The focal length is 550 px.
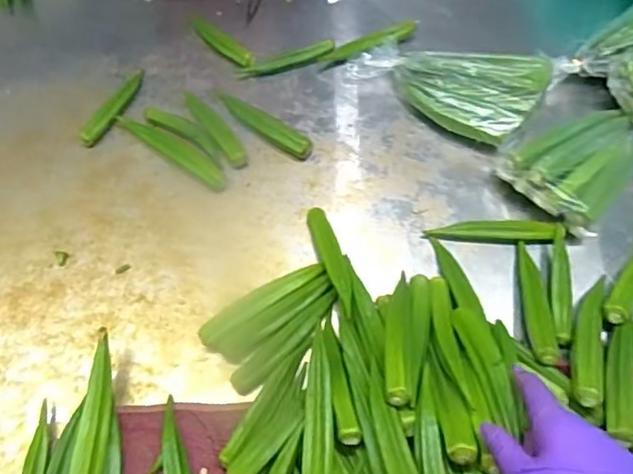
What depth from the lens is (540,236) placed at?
558mm

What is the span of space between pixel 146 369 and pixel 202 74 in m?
0.387

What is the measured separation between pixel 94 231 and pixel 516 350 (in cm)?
43.4

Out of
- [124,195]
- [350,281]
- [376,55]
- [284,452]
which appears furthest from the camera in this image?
[376,55]

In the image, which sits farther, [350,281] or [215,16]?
[215,16]

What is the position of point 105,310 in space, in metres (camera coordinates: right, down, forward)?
(-0.211, 0.073, 0.538)

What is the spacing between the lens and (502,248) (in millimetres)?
572

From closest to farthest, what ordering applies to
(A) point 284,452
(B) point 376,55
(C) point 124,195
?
(A) point 284,452, (C) point 124,195, (B) point 376,55

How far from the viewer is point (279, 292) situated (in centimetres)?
52.7

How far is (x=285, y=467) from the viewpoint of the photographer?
430 mm

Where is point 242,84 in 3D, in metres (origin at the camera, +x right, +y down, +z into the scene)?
(-0.093, -0.190, 0.691)

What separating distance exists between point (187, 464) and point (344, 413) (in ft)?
0.453

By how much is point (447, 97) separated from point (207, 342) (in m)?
0.378

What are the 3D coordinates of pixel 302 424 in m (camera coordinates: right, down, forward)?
(-0.011, 0.151, 0.441)

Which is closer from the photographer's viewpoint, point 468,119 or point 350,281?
point 350,281

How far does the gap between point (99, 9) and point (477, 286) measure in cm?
63.3

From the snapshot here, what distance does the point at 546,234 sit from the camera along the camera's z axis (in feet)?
1.828

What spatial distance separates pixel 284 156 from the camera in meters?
0.630

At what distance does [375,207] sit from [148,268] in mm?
249

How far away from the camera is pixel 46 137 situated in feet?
2.115

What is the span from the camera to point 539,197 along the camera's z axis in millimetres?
570

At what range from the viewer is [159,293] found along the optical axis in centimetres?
54.9

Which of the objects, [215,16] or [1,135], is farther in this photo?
[215,16]
